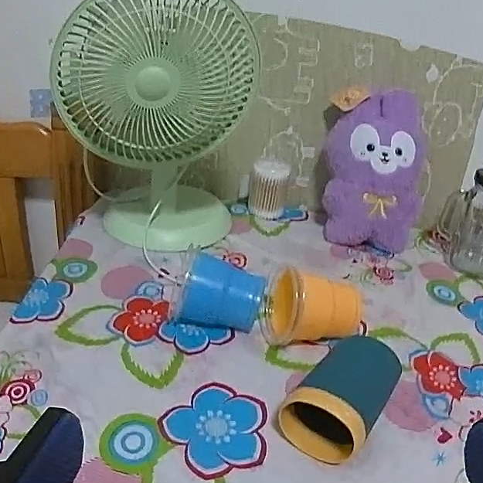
Prompt: Between the green fan and the image centre, which has the smaller pixel x-coordinate, the object or the centre?
Response: The object

Prompt: Which side, right or left, should the arm veer to avoid clipping the green fan?
Response: Right

Prompt: Which is nearer to bumping into the top border of the picture: the green fan or the blue cup seen at (216, 291)?
Response: The green fan

Prompt: If the arm must stay on the far side of the blue cup seen at (216, 291) from the orange cup seen at (306, 305), which side of the blue cup seen at (216, 291) should it be on, left or right?
Response: Left

Prompt: From the camera's angle, does the blue cup seen at (216, 291) head right if it's pushed at the orange cup seen at (306, 305)?
Response: Yes

